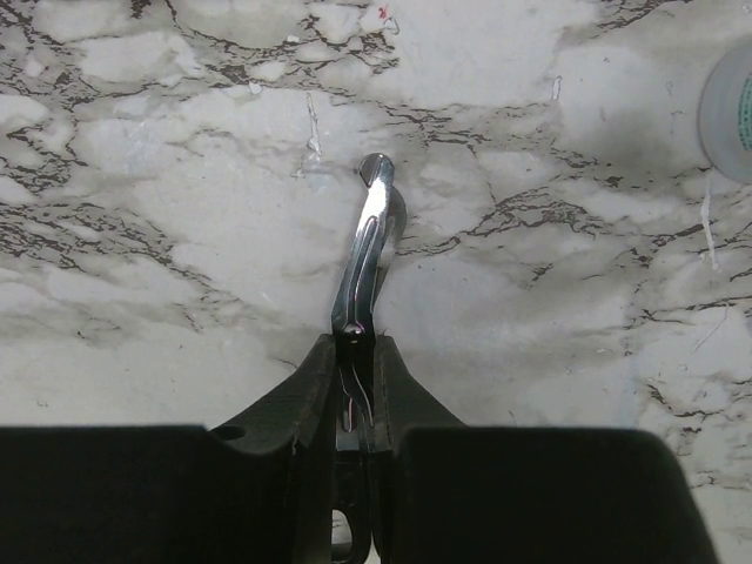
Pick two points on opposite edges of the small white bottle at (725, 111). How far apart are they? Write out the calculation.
Real size ≈ 3.5 cm
Endpoints: (725, 55), (725, 174)
Size in the image = 174 − 55 = 119 px
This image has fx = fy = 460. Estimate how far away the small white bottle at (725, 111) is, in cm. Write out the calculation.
Depth = focal length × real size / size in the image = 460 × 3.5 / 119 = 13.5 cm
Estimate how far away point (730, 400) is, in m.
0.17
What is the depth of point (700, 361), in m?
0.16
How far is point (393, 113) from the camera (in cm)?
13.8
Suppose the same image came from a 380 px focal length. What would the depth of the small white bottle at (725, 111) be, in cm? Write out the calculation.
Depth = focal length × real size / size in the image = 380 × 3.5 / 119 = 11.2 cm
